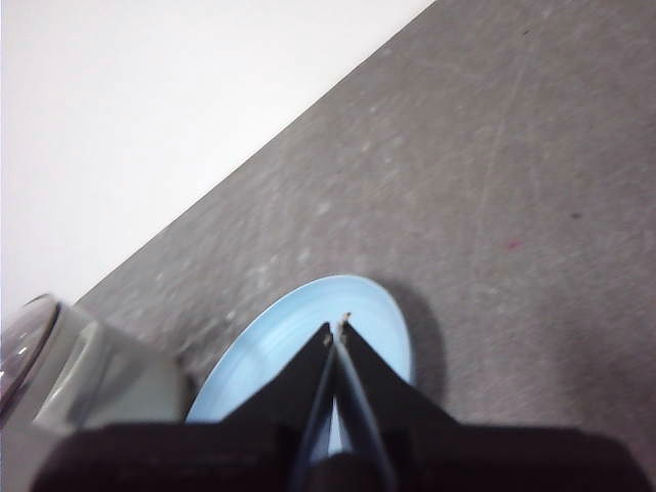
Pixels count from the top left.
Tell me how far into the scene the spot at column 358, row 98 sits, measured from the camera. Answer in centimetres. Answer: roughly 62.0 centimetres
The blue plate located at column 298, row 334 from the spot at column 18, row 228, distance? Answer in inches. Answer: roughly 33.1 inches
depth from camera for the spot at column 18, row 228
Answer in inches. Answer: roughly 36.6 inches
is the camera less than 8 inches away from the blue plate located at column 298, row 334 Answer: no
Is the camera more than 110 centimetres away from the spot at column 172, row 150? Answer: no
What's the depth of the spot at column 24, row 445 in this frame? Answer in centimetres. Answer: roughly 26.4 centimetres
